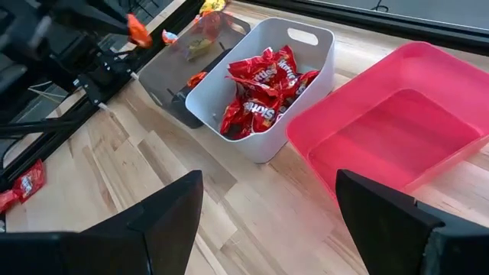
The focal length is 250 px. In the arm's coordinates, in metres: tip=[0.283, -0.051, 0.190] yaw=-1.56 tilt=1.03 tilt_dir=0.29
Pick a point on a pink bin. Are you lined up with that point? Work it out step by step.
Pink bin: at (399, 124)
Spot straight below the gripper: (339, 256)
Gap right in the image ≈ 0.100 m
Gap up in the image ≈ 0.141 m
Image right, in the arm's axes = (cos(yaw), sin(yaw)) = (cos(-1.56), sin(-1.56)) = (0.011, -1.000)
Image up, in the arm's axes = (-sin(yaw), cos(yaw)) = (1.000, 0.011)
Move = gap right * image right + gap up * image up = 0.100 * (0.011, -1.000) + 0.141 * (1.000, 0.011) = (0.142, -0.098) m
Target = tip + move = (0.283, -0.051) + (0.142, -0.098) = (0.425, -0.149) m
Length of the move = sqrt(0.142^2 + (-0.098)^2) = 0.173 m
Lined up (within 0.02 m)? 0.173 >= 0.02, so no
